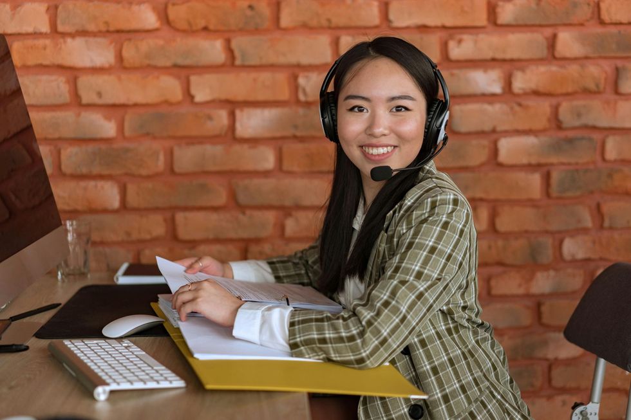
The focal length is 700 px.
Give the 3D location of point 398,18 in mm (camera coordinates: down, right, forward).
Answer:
(-494, 215, 1792)

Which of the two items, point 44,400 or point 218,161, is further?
point 218,161

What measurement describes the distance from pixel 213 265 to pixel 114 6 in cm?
77

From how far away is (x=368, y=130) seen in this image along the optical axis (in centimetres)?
131

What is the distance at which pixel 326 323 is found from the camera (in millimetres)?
1034

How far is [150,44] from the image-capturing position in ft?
5.86

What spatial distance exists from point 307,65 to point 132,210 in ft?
1.97

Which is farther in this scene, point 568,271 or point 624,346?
point 568,271

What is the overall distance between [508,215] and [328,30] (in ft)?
2.25

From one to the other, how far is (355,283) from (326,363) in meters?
0.34

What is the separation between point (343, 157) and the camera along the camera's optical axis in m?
1.48

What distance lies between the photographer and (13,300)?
1409 mm

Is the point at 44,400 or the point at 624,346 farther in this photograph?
the point at 624,346

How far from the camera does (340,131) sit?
4.45 feet

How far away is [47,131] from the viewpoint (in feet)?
5.97

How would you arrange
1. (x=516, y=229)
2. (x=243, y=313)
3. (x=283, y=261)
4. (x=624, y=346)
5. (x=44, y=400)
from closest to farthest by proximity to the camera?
(x=44, y=400) → (x=243, y=313) → (x=624, y=346) → (x=283, y=261) → (x=516, y=229)

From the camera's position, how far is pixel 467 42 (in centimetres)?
181

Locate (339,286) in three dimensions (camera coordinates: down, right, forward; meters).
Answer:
(0.15, 0.05, 1.40)

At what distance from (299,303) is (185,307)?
22 cm

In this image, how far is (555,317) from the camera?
1912 millimetres

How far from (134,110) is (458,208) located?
0.99 m

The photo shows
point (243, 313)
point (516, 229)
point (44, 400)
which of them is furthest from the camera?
point (516, 229)

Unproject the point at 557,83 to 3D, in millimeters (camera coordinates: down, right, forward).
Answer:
(-332, 636, 1833)
